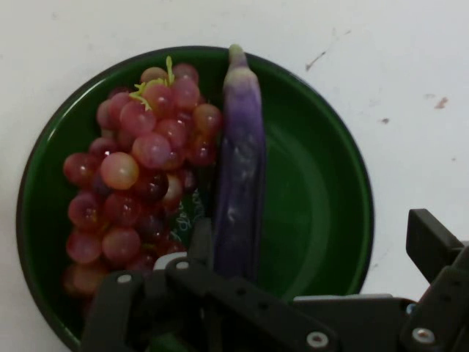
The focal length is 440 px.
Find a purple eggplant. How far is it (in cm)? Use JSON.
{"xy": [242, 171], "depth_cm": 27.0}
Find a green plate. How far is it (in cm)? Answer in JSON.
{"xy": [318, 215], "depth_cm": 30.8}
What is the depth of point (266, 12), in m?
0.351
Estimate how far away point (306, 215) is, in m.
0.307
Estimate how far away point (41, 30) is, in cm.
33.4
